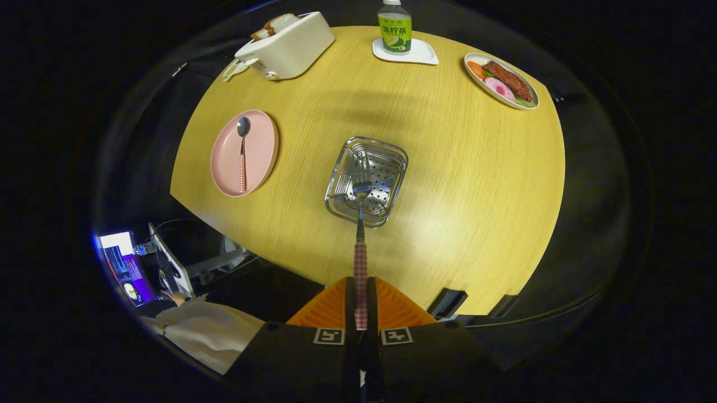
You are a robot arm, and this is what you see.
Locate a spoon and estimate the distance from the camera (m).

(243,150), 0.323 metres

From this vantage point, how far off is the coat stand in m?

not visible

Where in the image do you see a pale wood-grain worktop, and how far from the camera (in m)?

(459,184), 0.275 metres

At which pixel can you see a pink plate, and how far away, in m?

(264,139), 0.314 metres

